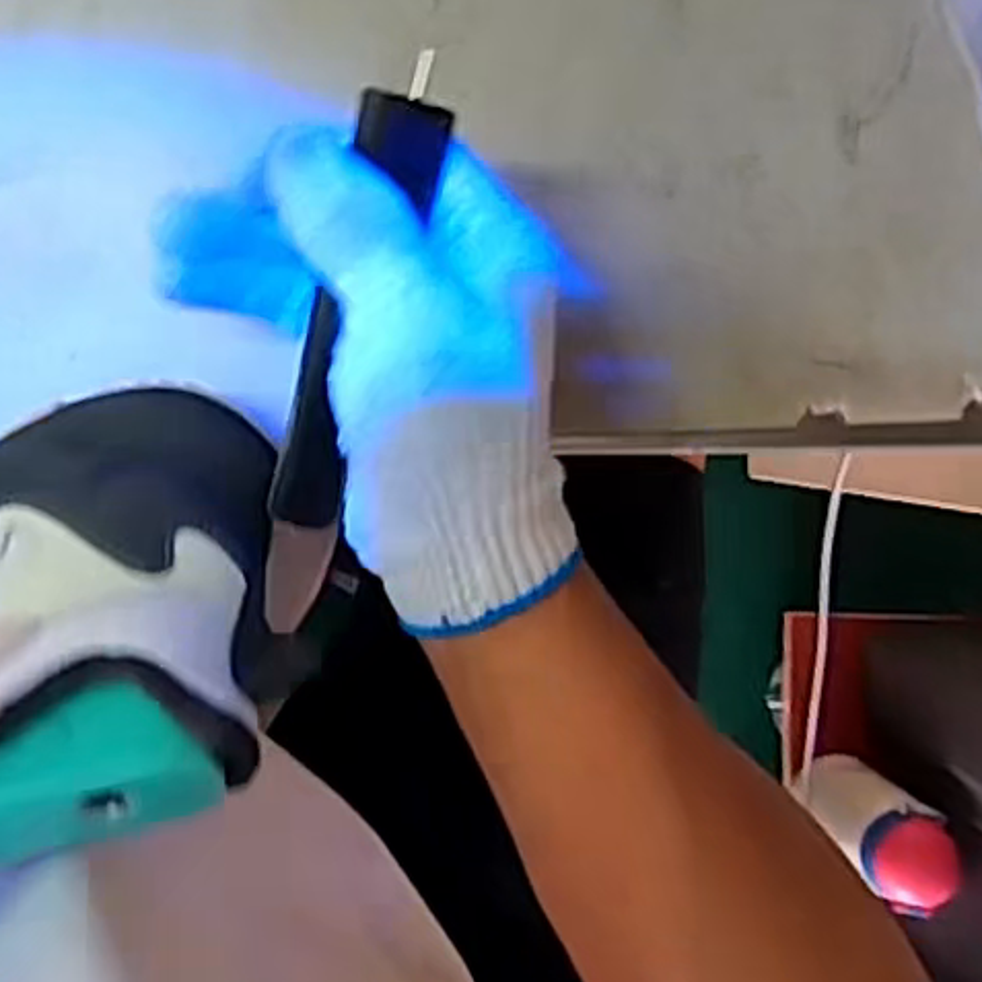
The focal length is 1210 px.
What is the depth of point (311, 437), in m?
0.360
